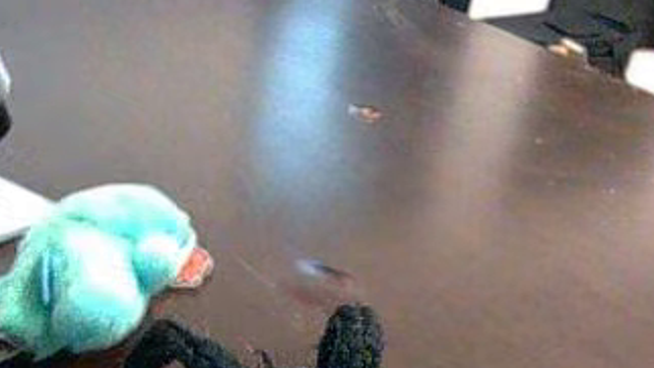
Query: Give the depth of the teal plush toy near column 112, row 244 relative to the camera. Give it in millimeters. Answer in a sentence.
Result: In this image, the depth of the teal plush toy near column 112, row 244 is roughly 295 mm.
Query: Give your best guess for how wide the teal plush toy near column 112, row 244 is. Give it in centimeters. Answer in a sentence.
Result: For the teal plush toy near column 112, row 244, the width is 5.1 cm.
